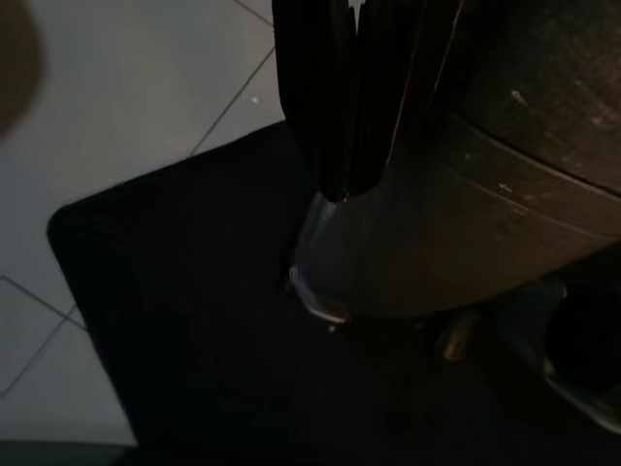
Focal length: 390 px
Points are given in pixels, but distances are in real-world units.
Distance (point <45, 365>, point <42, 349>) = 24 millimeters
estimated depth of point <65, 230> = 569 millimeters
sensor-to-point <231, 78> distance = 627 millimeters
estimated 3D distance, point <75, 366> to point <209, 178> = 338 millimeters
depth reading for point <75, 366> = 554 millimeters
